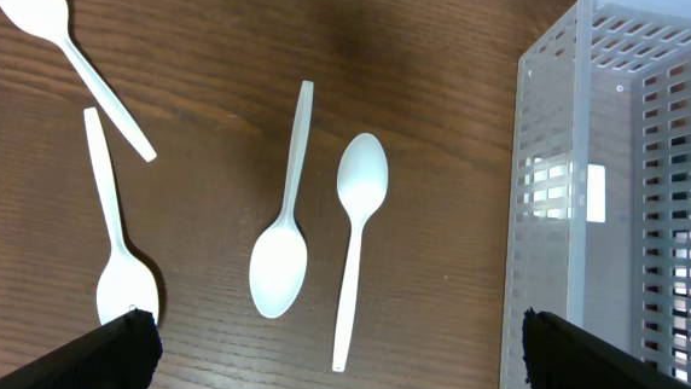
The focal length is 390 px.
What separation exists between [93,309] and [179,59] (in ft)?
0.600

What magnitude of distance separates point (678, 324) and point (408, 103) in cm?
24.4

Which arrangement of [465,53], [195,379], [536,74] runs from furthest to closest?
[465,53] → [536,74] → [195,379]

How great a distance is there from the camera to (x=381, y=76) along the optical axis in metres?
0.301

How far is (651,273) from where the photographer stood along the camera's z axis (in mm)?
297

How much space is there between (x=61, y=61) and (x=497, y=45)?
1.075 feet

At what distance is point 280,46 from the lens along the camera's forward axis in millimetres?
293

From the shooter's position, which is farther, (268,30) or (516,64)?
(516,64)

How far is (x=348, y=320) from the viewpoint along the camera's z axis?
27.6 cm

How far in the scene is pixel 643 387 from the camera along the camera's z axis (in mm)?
60

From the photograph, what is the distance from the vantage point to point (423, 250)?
0.291 m

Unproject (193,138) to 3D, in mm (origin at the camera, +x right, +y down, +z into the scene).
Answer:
(-108, -40, 277)

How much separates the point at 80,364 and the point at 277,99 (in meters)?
0.241

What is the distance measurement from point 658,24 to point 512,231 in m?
0.165

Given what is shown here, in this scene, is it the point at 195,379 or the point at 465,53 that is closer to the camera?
the point at 195,379

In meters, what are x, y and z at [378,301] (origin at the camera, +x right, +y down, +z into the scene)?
(0.024, 0.077, 0.283)

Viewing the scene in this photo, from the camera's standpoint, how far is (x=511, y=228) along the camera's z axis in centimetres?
29.6

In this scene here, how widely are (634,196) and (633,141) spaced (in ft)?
0.146

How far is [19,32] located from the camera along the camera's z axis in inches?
10.54

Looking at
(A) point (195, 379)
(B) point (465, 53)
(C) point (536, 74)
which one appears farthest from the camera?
(B) point (465, 53)

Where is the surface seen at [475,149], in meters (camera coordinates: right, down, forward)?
(0.100, -0.035, 0.305)

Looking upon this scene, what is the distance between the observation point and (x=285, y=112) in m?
0.288

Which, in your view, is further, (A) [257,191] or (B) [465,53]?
(B) [465,53]
